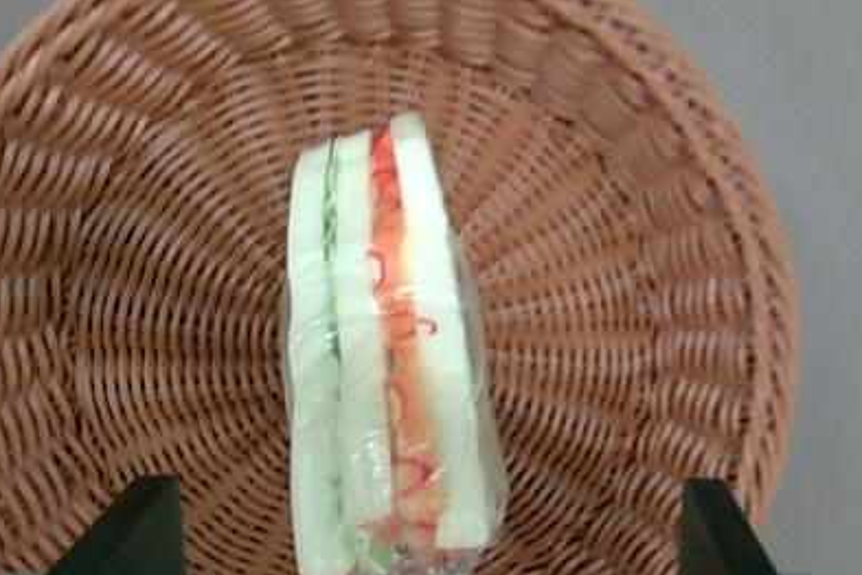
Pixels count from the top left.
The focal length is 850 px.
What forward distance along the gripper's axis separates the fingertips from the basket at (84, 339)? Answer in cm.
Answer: Around 14.6 centimeters forward.
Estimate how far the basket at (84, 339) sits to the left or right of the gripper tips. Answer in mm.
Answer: 139 millimeters to the left.
